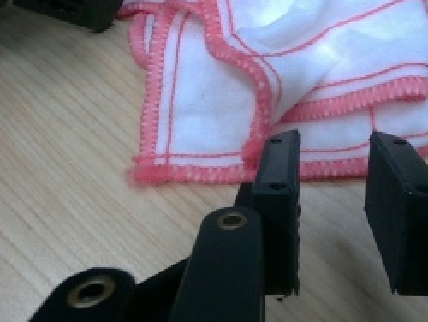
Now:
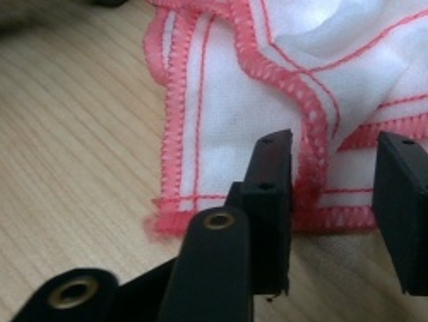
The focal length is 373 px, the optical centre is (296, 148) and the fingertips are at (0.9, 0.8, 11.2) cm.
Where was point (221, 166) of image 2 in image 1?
[190, 132]
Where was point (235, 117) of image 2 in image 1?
[202, 93]
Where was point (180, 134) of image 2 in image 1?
[157, 106]
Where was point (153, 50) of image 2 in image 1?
[136, 38]
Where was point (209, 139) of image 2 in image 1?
[181, 110]
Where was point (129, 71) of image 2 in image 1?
[113, 56]
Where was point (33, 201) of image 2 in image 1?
[28, 158]
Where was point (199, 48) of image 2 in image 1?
[175, 38]
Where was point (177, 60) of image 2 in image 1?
[156, 47]
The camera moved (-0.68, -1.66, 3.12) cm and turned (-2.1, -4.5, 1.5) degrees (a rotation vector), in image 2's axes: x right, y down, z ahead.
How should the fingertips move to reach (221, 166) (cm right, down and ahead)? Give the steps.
In image 1: (190, 132)
Lens distortion: small
With the camera's turn undone = (190, 132) rotated by (2.1, 4.5, -1.5) degrees = (220, 121)
Shift in y = 121 − 166 = -45 px
Pixels from centre = 121 − 148 = -27 px
Depth = (focal length × move down − pixels from centre × move ahead) / shift = (373 × (-1.66) − (-27) × 3.12) / (-45) = (-619.18 − (-84.24)) / (-45) = -534.94 / (-45) = 11.9 cm
Right of the camera = (x − centre x) × depth / focal length = (221 − 296) × 11.9 / 373 = -2.4 cm
Down from the camera = (y − centre y) × depth / focal length = (166 − 148) × 11.9 / 373 = 0.6 cm
From the fingertips = (right, down, depth) − fingertips = (-2.4, 0.6, 11.9) − (0.9, 0.8, 11.2) = (-3.3, -0.2, 0.7) cm
Between the fingers? maybe
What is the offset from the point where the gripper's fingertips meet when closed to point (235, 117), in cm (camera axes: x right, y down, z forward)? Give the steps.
In image 1: (202, 93)
Lens distortion: small
With the camera's turn undone = (202, 93) rotated by (2.1, 4.5, -1.5) degrees = (231, 82)
Shift in y = 82 − 117 = -35 px
Pixels from centre = 82 − 148 = -66 px
Depth = (focal length × move down − pixels from centre × move ahead) / shift = (373 × (-1.66) − (-66) × 3.12) / (-35) = (-619.18 − (-205.92)) / (-35) = -413.26 / (-35) = 11.8 cm
Right of the camera = (x − centre x) × depth / focal length = (235 − 296) × 11.8 / 373 = -1.9 cm
Down from the camera = (y − centre y) × depth / focal length = (117 − 148) × 11.8 / 373 = -1.0 cm
From the fingertips = (right, down, depth) − fingertips = (-1.9, -1.0, 11.8) − (0.9, 0.8, 11.2) = (-2.8, -1.8, 0.6) cm
Between the fingers? maybe
